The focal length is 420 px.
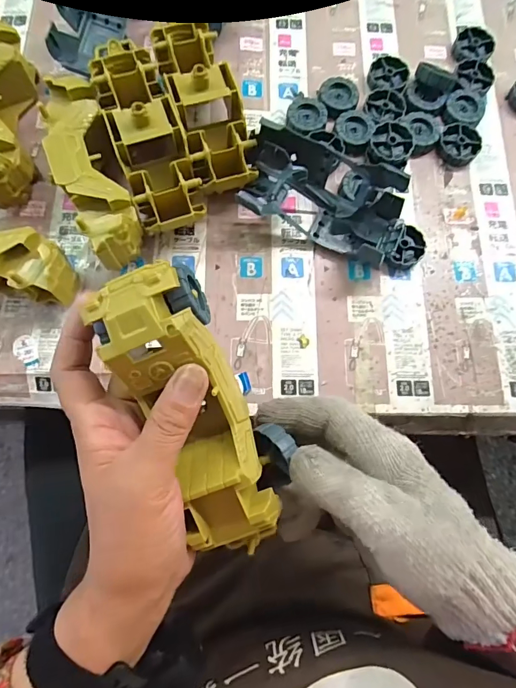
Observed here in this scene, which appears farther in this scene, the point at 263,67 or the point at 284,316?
the point at 263,67

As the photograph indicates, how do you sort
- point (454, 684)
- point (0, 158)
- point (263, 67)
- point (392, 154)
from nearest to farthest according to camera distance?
point (454, 684) < point (0, 158) < point (392, 154) < point (263, 67)

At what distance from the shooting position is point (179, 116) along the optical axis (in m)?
0.343

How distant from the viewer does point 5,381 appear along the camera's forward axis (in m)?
0.348

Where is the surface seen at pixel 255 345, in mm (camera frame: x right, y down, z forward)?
(-2, 2, 350)

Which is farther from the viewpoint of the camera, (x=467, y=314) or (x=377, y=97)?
(x=377, y=97)

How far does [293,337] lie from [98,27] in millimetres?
359

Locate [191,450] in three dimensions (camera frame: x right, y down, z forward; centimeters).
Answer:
(-4.0, 6.5, 25.4)

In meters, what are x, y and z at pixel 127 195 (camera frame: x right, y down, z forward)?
(-0.102, -0.116, 0.326)

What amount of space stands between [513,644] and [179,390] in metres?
0.225

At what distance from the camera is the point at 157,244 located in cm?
36.9

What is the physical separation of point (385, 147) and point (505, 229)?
5.25 inches

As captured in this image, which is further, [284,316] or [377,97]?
[377,97]

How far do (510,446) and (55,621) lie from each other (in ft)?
3.450

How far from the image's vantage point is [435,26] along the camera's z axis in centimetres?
44.1

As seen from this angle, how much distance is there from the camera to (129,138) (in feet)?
1.119

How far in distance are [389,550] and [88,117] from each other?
38.0cm

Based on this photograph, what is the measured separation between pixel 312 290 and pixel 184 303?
6.33 inches

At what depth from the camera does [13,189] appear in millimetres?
357

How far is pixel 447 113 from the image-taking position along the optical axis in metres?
0.405

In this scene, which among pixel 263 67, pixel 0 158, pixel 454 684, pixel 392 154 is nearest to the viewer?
pixel 454 684

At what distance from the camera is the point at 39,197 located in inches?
15.24

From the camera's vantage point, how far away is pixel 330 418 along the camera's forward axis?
0.263m
